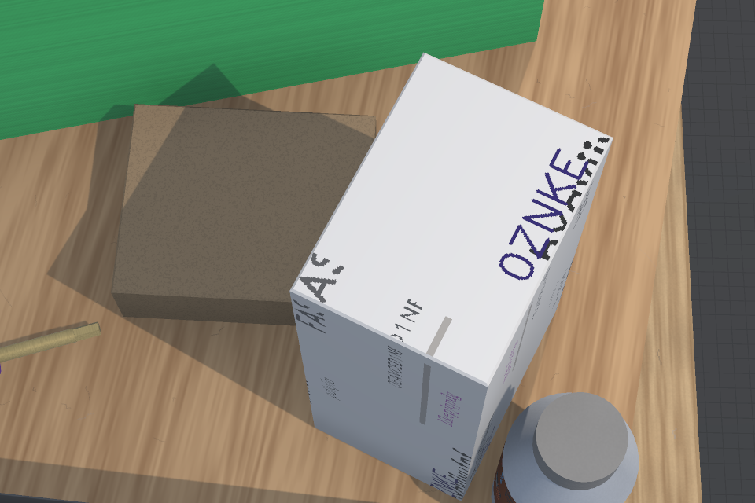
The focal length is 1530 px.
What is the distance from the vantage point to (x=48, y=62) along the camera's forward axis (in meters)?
0.595

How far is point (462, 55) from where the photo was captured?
2.165ft

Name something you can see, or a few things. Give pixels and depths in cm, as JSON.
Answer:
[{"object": "box", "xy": [443, 271], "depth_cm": 44.8}]

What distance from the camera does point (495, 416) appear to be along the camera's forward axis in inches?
21.44

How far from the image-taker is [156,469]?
1.960 feet

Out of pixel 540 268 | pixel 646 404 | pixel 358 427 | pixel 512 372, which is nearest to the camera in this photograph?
pixel 540 268

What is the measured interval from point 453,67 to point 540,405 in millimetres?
128

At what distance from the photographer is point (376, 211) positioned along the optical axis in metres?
0.455

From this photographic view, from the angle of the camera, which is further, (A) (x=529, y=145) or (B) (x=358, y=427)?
(B) (x=358, y=427)

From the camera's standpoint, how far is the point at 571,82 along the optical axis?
0.655 meters

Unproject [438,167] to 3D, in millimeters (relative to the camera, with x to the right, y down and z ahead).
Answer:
(18, -25, 460)

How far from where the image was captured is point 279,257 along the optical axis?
0.594m

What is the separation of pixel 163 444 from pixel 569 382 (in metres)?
0.163

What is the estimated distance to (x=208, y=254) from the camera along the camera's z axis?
59.5cm

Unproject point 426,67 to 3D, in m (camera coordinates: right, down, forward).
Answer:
(0.015, -0.057, 0.471)

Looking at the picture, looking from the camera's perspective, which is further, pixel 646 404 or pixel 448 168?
pixel 646 404

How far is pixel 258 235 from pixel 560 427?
0.518 feet

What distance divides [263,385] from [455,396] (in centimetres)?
16.3
